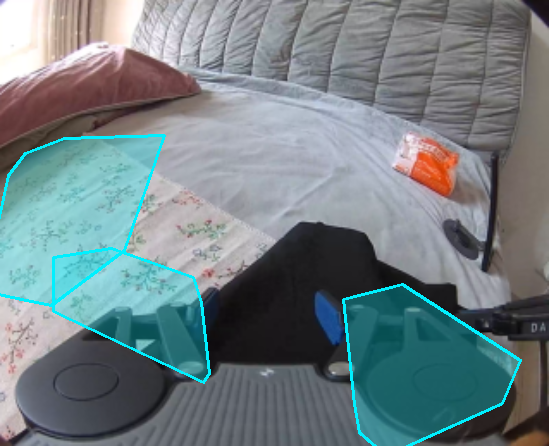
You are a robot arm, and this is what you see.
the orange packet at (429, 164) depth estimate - 38.9 centimeters.
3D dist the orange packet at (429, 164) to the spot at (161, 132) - 51.2 centimeters.
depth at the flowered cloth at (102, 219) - 25.1 centimeters.
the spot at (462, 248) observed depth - 29.7 centimeters.
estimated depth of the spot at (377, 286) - 20.2 centimeters.
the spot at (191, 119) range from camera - 50.3 centimeters.
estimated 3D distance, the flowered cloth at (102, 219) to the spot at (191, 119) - 34.5 centimeters.
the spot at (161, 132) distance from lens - 43.7 centimeters.
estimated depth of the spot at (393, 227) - 30.0 centimeters.
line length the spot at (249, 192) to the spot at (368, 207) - 16.1 centimeters.
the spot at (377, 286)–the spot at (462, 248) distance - 21.7 centimeters.
